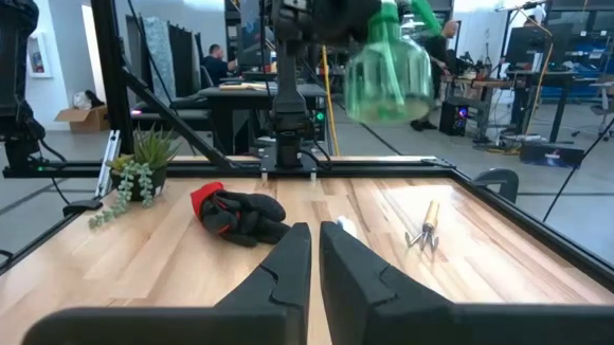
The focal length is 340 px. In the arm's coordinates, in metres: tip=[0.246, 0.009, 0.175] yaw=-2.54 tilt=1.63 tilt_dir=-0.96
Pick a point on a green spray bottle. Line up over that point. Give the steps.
Green spray bottle: pixel (402, 92)
Where the gripper would land: below the image
Gap right in the image ≈ 0.094 m
Gap up in the image ≈ 0.217 m
Image right, in the arm's axes = (cos(yaw), sin(yaw)) = (cos(-2.54), sin(-2.54)) = (-0.824, -0.566)
Image up, in the arm's axes = (-sin(yaw), cos(yaw)) = (0.566, -0.824)
Move = gap right × image right + gap up × image up = 0.094 × (-0.824, -0.566) + 0.217 × (0.566, -0.824) = (0.045, -0.232) m
New position = tip + move = (0.246, 0.009) + (0.045, -0.232) = (0.291, -0.223) m
Distance to move = √(0.045² + (-0.232)²) = 0.236 m
Already lined up (within 0.02 m)? 0.236 ≥ 0.02, so no
